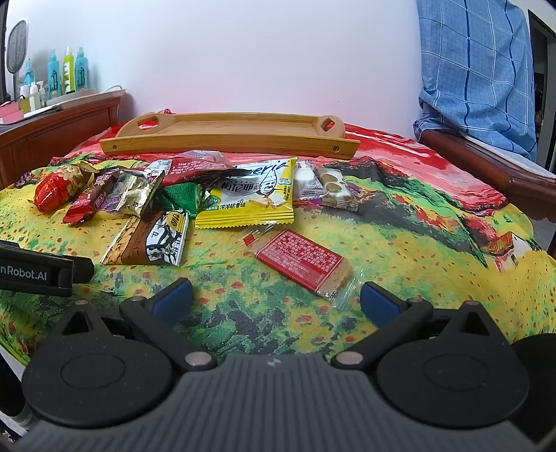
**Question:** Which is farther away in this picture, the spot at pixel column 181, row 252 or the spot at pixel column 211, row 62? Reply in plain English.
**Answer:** It would be the spot at pixel column 211, row 62.

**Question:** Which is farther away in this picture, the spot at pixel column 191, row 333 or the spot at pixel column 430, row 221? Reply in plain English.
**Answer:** It would be the spot at pixel column 430, row 221.

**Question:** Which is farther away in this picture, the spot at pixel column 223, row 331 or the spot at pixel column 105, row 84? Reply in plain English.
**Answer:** It would be the spot at pixel column 105, row 84.

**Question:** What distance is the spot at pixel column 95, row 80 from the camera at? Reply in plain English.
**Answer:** The spot at pixel column 95, row 80 sits about 0.683 m away.

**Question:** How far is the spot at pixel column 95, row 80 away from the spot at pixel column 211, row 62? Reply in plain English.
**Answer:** roughly 0.476 m

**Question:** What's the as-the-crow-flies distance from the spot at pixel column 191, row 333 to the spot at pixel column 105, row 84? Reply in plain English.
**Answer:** I get 0.979 m.

